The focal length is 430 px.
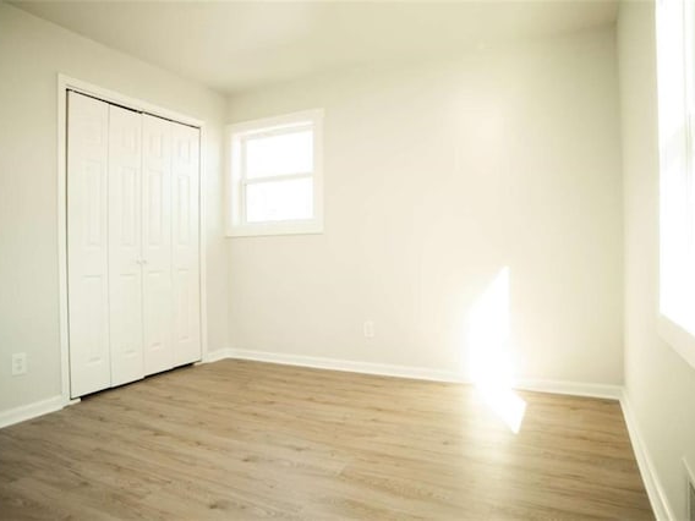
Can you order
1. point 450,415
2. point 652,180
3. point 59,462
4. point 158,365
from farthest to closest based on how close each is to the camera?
point 158,365 > point 450,415 > point 59,462 > point 652,180

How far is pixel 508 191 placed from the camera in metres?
3.14

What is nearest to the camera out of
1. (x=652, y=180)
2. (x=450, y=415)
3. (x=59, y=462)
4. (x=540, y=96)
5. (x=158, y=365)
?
(x=652, y=180)

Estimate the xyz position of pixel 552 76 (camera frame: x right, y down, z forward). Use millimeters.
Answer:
(1466, -1317, 3029)

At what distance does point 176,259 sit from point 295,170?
1340mm

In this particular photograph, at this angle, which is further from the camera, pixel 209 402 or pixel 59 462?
pixel 209 402

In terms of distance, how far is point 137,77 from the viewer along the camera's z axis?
346 centimetres

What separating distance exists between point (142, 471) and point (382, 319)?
2.09 meters

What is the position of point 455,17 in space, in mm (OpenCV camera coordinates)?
(718, -1608, 2816)

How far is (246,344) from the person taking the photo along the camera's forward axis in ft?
13.9

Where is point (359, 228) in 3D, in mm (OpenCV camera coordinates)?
(101, -279, 3673)

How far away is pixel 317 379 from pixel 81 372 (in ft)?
5.53

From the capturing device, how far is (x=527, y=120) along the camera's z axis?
3.09 m

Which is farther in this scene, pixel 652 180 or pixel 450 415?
pixel 450 415

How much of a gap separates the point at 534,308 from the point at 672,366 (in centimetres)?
173

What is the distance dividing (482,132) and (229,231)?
2.54 meters

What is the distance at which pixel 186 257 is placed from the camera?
3.88m

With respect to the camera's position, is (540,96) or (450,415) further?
(540,96)

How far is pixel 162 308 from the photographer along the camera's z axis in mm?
3653

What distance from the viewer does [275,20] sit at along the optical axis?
2.91m

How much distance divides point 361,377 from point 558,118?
8.05ft

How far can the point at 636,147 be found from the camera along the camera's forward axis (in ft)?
6.85

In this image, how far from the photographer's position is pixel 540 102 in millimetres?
3058
